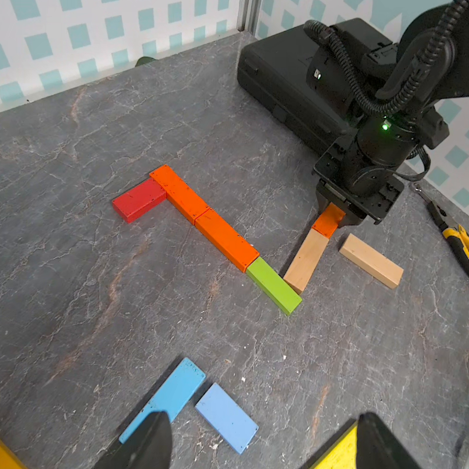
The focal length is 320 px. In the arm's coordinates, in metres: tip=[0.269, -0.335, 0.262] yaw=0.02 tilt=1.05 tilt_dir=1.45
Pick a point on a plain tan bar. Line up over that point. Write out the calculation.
Plain tan bar: pixel (306, 259)
Spot straight below the gripper: (203, 454)
Offset right in the picture ≈ 0.115 m
Offset up in the picture ≈ 0.205 m
Picture right, in the arm's axes = (cos(yaw), sin(yaw)) = (cos(0.02), sin(0.02)) = (1.000, 0.020)
Picture up, in the arm's axes = (-sin(yaw), cos(yaw)) = (-0.020, 1.000)
Move = offset right · picture right + offset up · picture up = 0.115 · (1.000, 0.020) + 0.205 · (-0.020, 1.000) = (0.111, 0.207) m
Goal = tip + move = (0.269, -0.335) + (0.111, 0.207) = (0.380, -0.128) m
Distance to move = √(0.111² + 0.207²) = 0.235 m
Lined up before the move (within 0.02 m)? 0.235 ≥ 0.02, so no
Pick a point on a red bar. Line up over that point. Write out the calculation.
Red bar: pixel (141, 201)
Spot straight below the gripper: (203, 454)
Offset right in the picture ≈ -0.103 m
Offset up in the picture ≈ 0.257 m
Picture right, in the arm's axes = (cos(yaw), sin(yaw)) = (cos(0.02), sin(0.02)) = (1.000, 0.020)
Picture up, in the arm's axes = (-sin(yaw), cos(yaw)) = (-0.020, 1.000)
Move = offset right · picture right + offset up · picture up = -0.103 · (1.000, 0.020) + 0.257 · (-0.020, 1.000) = (-0.108, 0.255) m
Goal = tip + move = (0.269, -0.335) + (-0.108, 0.255) = (0.161, -0.080) m
Distance to move = √((-0.108)² + 0.255²) = 0.277 m
Lined up before the move (within 0.02 m)? 0.277 ≥ 0.02, so no
